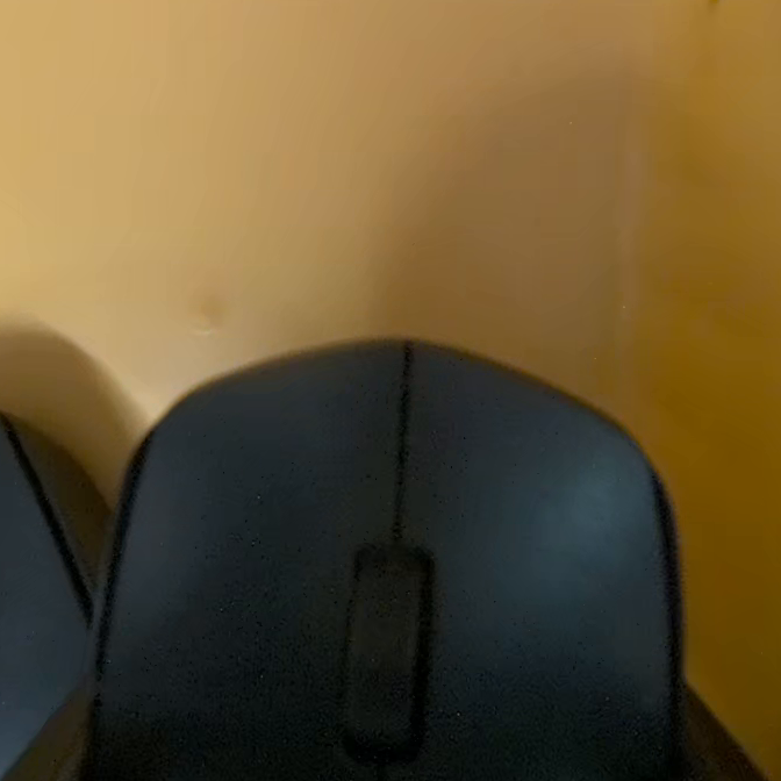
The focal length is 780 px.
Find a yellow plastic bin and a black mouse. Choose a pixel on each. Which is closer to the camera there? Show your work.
Yellow plastic bin: at (38, 4), depth ≈ 12.6 cm
Black mouse: at (380, 768), depth ≈ 6.9 cm
Comparison: 6.9 < 12.6
Closer: black mouse
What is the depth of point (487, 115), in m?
0.125
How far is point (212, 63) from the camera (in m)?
0.126
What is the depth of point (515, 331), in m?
0.130
